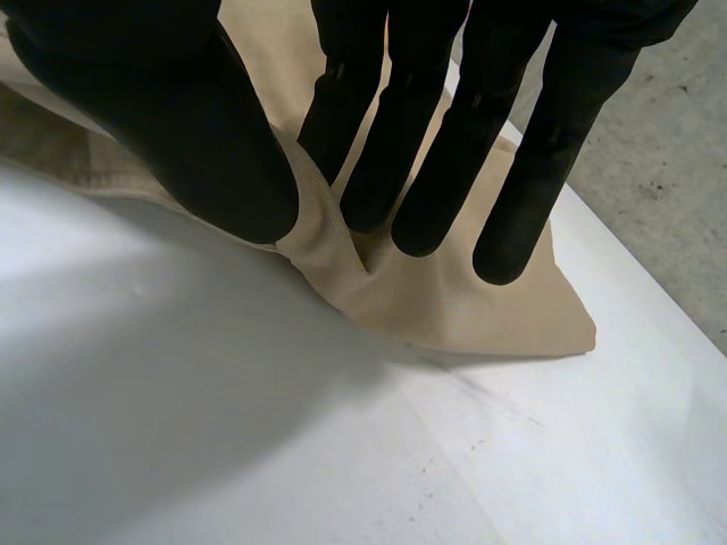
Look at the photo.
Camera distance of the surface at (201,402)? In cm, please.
13.7 centimetres
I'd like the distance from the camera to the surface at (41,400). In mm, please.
116 millimetres
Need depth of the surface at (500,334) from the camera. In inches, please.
9.4 inches
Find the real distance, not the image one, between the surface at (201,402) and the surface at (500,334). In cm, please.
16.0 centimetres
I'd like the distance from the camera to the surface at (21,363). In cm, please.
11.8 centimetres
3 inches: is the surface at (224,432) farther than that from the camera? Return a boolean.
True
